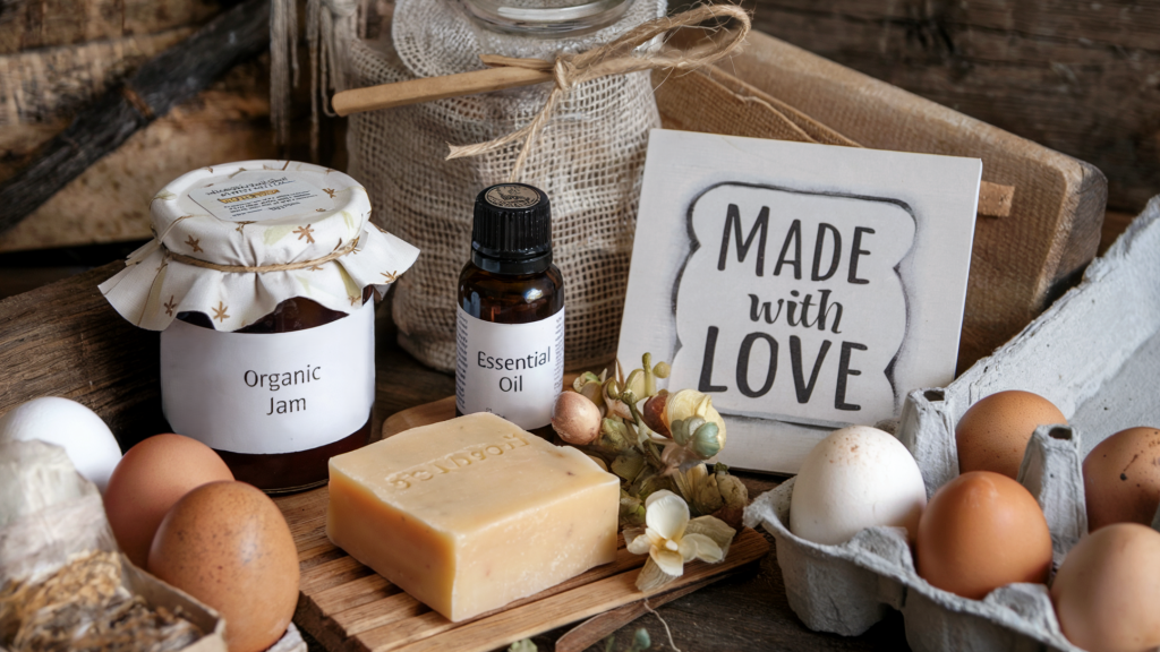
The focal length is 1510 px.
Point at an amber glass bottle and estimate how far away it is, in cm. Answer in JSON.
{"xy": [511, 311], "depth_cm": 52.2}
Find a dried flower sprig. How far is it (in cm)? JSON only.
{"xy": [653, 439], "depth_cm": 52.3}
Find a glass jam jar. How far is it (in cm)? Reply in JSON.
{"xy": [263, 315], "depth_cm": 48.0}
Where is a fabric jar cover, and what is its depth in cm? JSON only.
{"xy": [255, 246], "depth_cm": 47.6}
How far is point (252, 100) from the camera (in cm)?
66.7
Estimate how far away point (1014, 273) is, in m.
0.58
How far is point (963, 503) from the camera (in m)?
0.43
